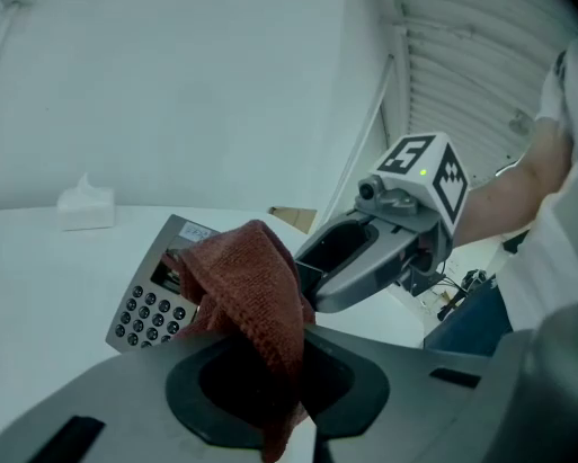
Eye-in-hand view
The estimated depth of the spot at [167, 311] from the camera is 0.104 m.
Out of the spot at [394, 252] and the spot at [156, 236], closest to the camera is the spot at [394, 252].
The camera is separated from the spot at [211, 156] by 0.505 m.
